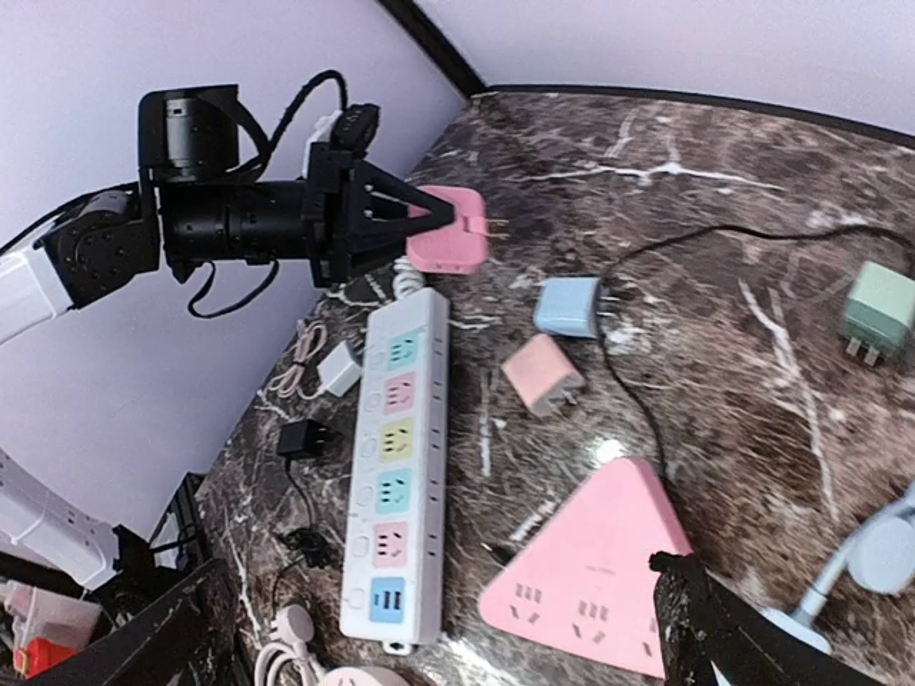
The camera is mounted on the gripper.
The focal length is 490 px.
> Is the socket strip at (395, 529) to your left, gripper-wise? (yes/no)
Yes.
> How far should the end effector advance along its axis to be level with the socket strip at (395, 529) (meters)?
0.19 m ahead.
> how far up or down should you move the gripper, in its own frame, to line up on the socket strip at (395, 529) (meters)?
Move the gripper 0.18 m down.
